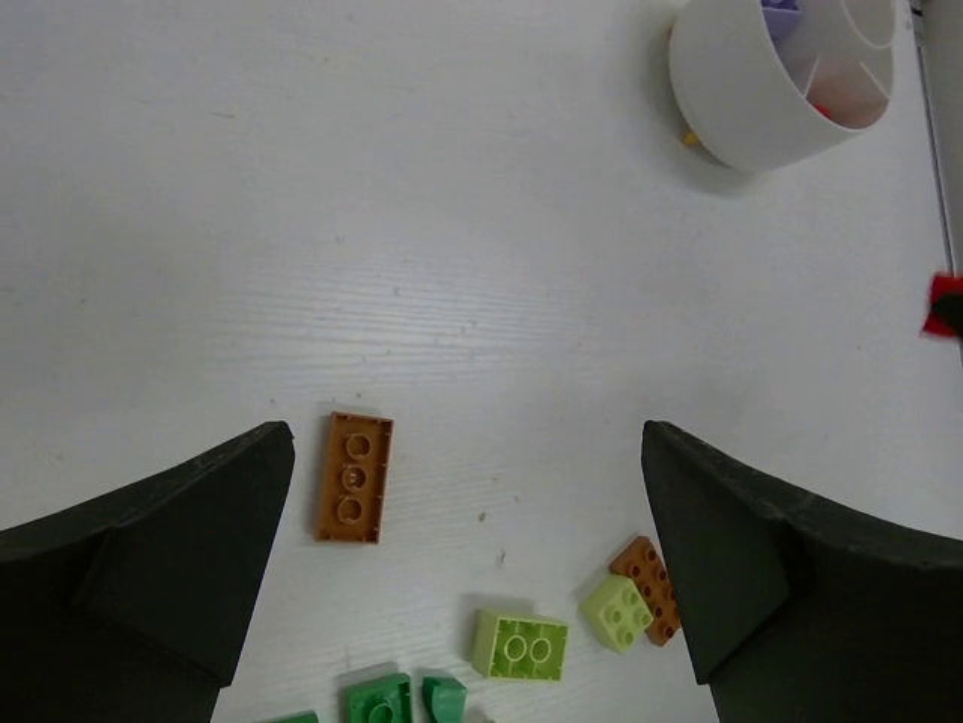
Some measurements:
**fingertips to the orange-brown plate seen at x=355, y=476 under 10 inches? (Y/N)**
Y

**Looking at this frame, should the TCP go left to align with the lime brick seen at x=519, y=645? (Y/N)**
N

